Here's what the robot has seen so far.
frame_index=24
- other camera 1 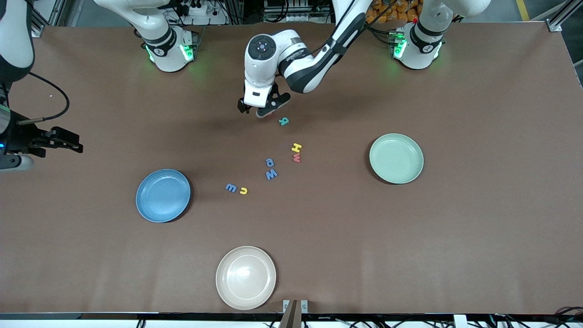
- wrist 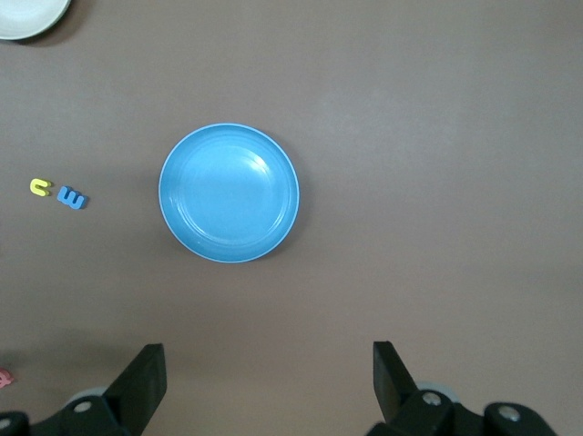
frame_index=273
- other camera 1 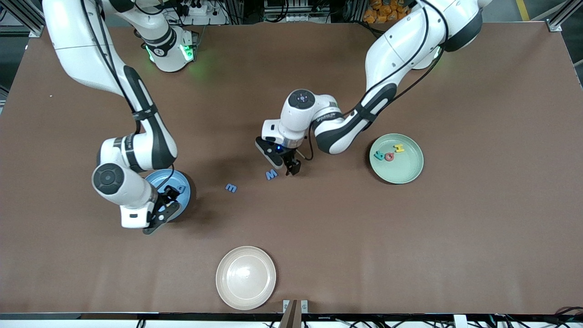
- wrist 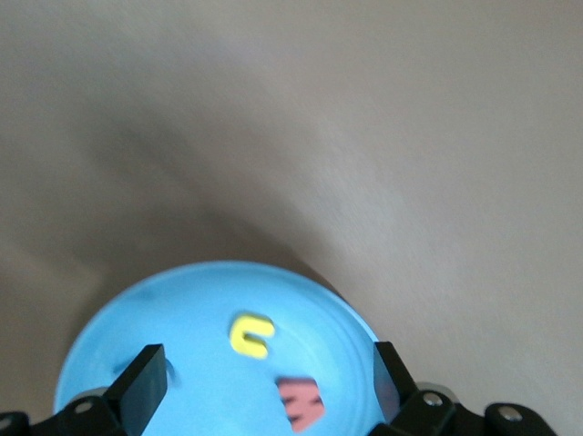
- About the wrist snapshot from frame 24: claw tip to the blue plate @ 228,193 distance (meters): 0.37
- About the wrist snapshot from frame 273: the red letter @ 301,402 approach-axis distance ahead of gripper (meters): 0.05
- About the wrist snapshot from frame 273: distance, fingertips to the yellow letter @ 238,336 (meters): 0.05
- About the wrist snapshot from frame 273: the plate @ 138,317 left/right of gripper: left
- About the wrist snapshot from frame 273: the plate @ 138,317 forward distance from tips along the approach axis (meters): 0.04
